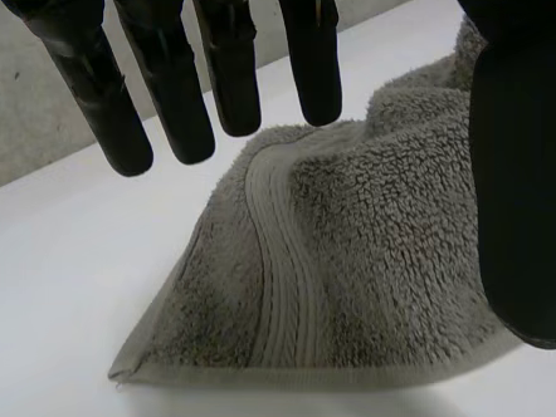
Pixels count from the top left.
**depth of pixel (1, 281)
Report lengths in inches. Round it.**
approximately 15in

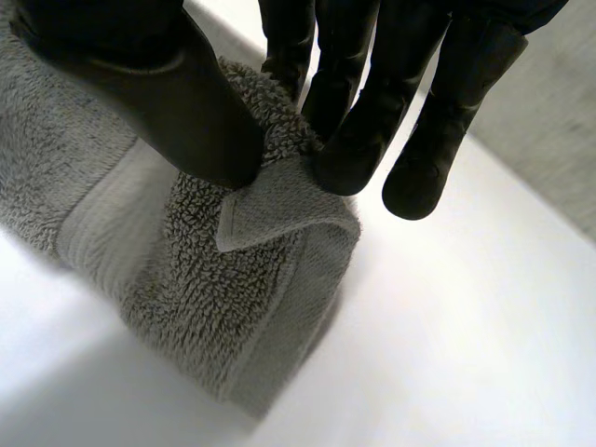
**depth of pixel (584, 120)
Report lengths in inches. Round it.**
approximately 21in

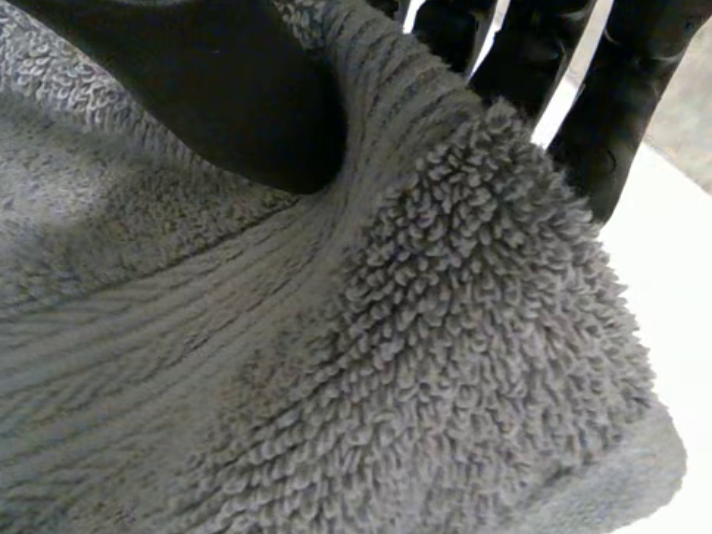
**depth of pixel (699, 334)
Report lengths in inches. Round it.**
approximately 14in

